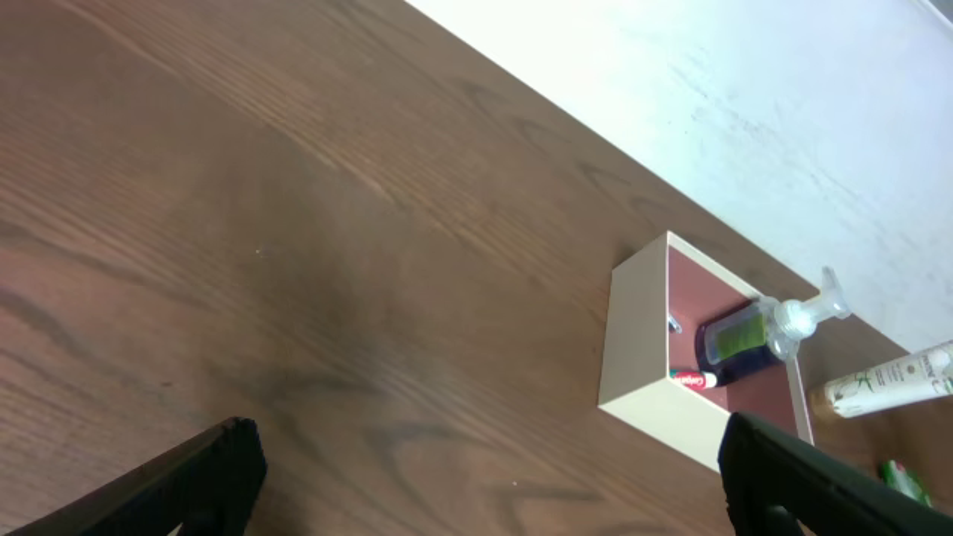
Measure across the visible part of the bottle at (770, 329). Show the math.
Actual size ≈ 16.3 cm
Endpoints: (698, 363), (843, 297)
Apparent size = √((843 − 698)² + (363 − 297)²) = 159 px
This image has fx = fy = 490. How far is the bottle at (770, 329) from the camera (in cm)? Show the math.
Distance from the camera = focal length × actual size / apparent size = 490 × 16.3 / 159 = 50.2 cm
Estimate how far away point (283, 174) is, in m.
0.432
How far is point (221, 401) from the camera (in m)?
0.321
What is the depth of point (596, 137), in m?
0.738
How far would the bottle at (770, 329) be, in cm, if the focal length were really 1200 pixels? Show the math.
Distance from the camera = focal length × actual size / apparent size = 1200 × 16.3 / 159 = 123.0 cm
